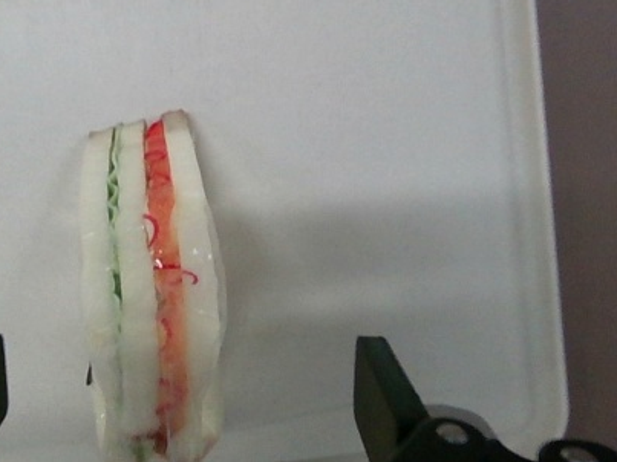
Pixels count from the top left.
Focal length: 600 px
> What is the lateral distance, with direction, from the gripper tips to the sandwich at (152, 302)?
Left by 0.6 in.
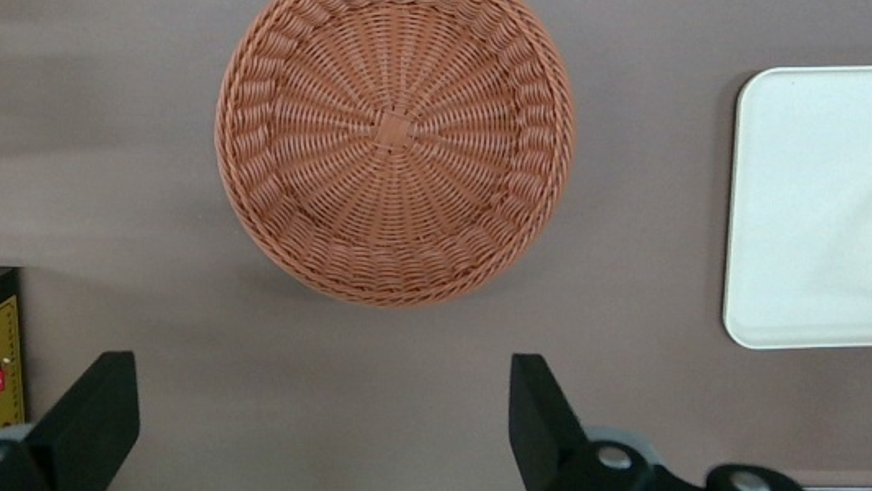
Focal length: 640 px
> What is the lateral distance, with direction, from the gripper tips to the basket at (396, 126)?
Right by 1.3 in.
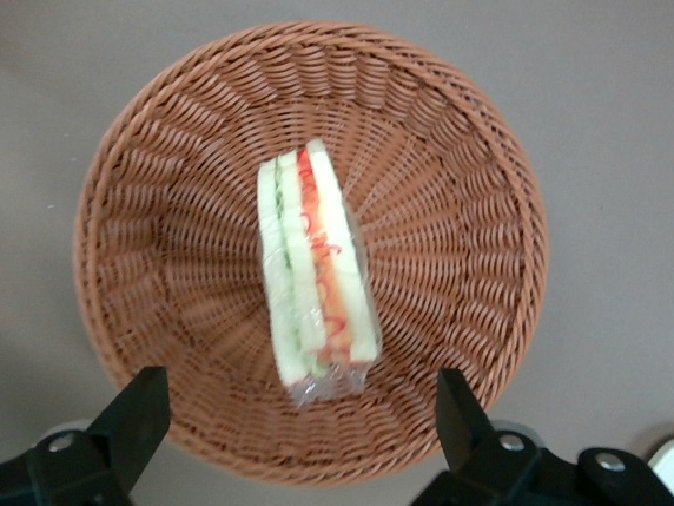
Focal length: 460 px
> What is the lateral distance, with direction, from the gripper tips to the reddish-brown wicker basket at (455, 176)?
Right by 3.6 in.
